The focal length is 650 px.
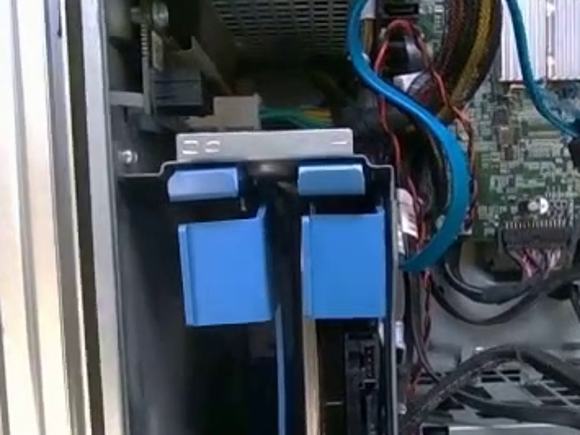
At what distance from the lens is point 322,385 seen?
168mm

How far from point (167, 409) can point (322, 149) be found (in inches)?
3.88

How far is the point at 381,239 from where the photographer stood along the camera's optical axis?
16.3 centimetres

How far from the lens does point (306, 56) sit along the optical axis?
0.282 meters

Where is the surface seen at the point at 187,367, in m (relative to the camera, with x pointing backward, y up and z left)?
(-0.225, -0.052, 0.036)

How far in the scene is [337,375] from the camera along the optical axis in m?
0.167

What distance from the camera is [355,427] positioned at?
165mm

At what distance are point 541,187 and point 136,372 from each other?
206 millimetres

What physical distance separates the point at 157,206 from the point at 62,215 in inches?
6.33

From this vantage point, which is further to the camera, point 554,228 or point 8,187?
point 8,187

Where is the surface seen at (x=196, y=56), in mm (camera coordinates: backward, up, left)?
(-202, 48, 28)

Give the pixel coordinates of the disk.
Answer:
(358,386)

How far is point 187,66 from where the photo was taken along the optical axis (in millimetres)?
198

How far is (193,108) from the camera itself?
0.184 m

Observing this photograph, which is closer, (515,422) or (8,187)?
(515,422)

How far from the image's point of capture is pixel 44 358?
0.321 m

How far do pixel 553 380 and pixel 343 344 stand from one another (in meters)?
0.139

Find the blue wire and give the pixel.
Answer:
(356, 36)

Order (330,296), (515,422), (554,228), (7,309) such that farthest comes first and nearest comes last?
1. (7,309)
2. (554,228)
3. (515,422)
4. (330,296)
